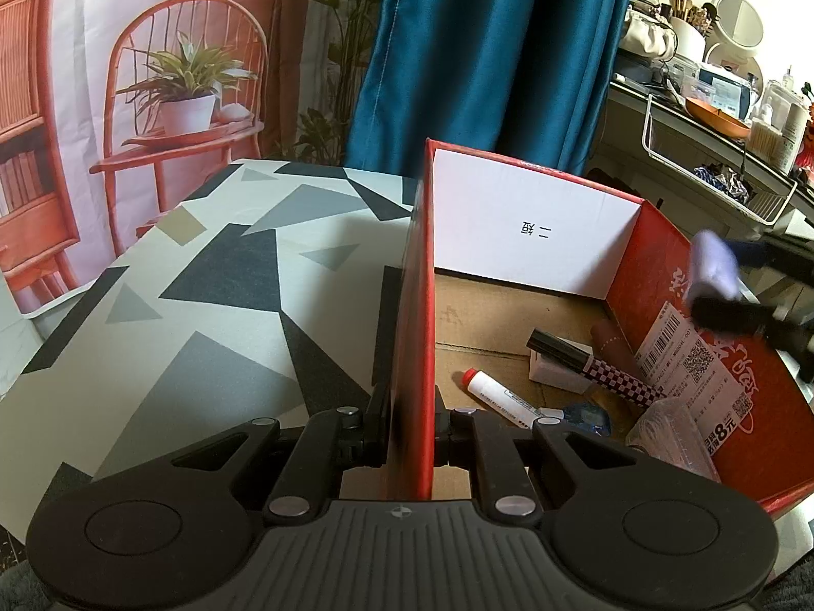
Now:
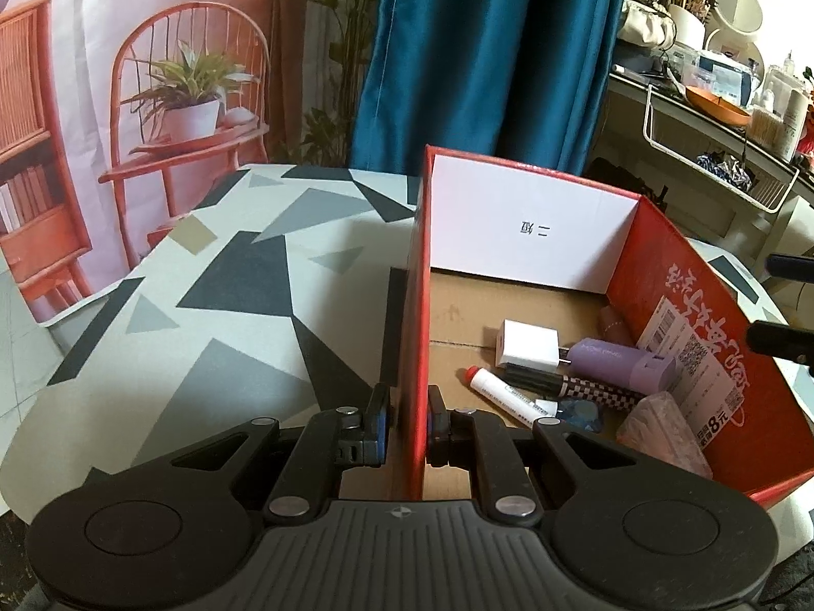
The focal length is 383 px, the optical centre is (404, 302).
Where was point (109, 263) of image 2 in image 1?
[97, 256]
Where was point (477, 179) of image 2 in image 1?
[478, 176]
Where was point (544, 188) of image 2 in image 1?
[547, 188]
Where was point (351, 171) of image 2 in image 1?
[346, 170]
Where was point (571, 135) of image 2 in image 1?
[570, 142]
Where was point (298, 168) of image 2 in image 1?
[292, 165]
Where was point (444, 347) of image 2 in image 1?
[440, 348]
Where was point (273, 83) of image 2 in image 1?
[271, 81]
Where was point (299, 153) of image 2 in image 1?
[293, 153]
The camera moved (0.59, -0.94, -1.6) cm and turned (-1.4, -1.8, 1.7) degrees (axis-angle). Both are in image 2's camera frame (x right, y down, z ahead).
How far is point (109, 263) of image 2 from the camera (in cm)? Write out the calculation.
In image 1: (97, 256)
Lens distortion: too large to triangulate
Depth by eye ≈ 73.5 cm
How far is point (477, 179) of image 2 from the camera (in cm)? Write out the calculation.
In image 1: (478, 176)
Lens distortion: small
Without the rotation = (478, 176) rotated by (1.4, 1.8, -1.7) degrees = (487, 162)
Disparity in y = 162 − 179 = -17 px
Pixels from centre = 162 − 302 = -140 px
Depth = (focal length × move down − pixels from centre × move ahead) ÷ disparity = (383 × (-0.94) − (-140) × (-1.6)) ÷ (-17) = (-360.02 − 224) ÷ (-17) = -584.02 ÷ (-17) = 34.4 cm
